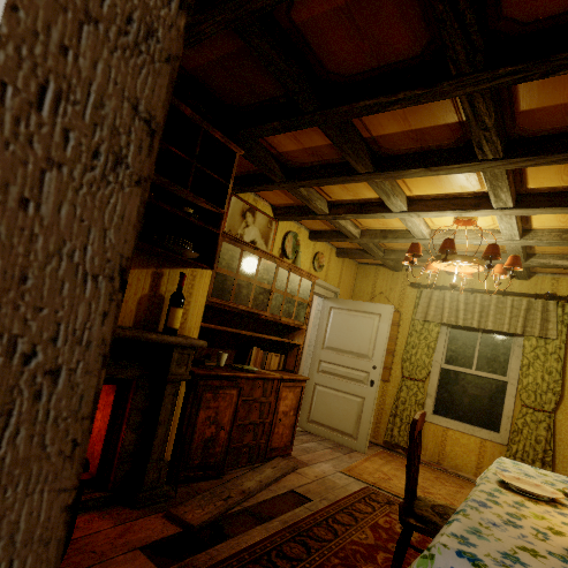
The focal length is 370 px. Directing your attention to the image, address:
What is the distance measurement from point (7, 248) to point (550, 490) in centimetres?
258

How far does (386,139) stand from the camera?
9.08 feet

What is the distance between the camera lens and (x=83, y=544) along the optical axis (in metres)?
1.95

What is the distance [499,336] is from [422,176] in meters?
3.47

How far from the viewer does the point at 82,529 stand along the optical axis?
2.08 metres

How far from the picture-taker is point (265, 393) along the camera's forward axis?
3844mm

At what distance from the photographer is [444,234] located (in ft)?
14.1

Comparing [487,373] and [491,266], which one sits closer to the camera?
[491,266]

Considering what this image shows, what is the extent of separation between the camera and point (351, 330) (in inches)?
219

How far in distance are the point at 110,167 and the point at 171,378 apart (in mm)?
2339

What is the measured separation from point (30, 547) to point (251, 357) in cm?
366

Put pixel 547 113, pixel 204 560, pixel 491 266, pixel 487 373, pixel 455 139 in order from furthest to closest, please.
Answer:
1. pixel 487 373
2. pixel 491 266
3. pixel 455 139
4. pixel 547 113
5. pixel 204 560

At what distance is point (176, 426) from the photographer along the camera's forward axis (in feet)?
9.60

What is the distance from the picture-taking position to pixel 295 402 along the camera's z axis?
4.32 m

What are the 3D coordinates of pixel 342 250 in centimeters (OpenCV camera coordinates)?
(91, -51, 594)

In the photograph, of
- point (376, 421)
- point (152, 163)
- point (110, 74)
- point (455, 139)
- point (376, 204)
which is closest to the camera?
point (110, 74)

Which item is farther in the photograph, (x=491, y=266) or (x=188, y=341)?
(x=491, y=266)

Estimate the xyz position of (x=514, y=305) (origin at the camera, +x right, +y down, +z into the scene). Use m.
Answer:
(3.05, 0.31, 5.12)

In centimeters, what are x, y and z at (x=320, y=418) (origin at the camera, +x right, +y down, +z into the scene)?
(54, 204, 549)

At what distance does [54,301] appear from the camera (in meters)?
0.47

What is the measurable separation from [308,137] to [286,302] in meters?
1.87

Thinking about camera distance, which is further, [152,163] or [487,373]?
[487,373]

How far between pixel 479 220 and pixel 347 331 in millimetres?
2403
